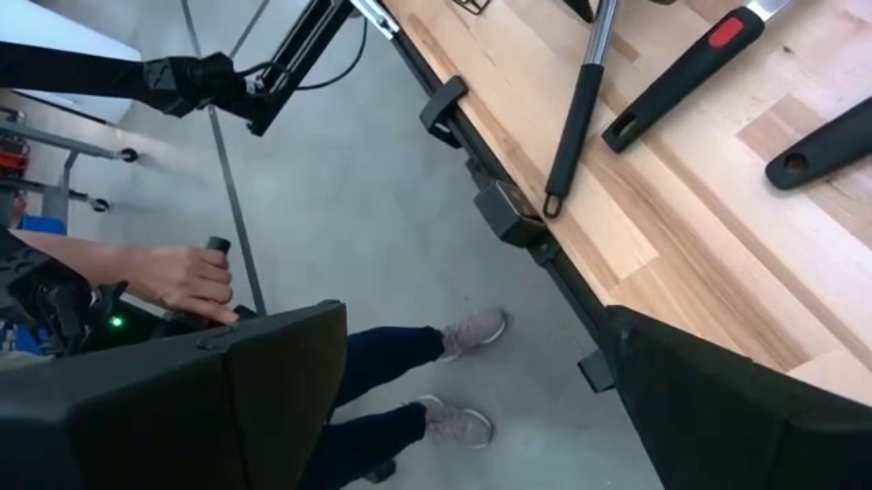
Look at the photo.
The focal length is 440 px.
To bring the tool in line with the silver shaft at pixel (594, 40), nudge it right.
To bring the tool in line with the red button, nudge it right.
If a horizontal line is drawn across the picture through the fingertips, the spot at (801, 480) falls below it.
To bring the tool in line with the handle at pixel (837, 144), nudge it right.
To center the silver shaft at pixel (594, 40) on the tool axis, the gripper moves 11.6 centimeters right and 8.6 centimeters up.
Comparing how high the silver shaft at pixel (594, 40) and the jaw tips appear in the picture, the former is higher.
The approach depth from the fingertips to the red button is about 22.7 centimeters.
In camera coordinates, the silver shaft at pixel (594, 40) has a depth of 35.8 centimeters.
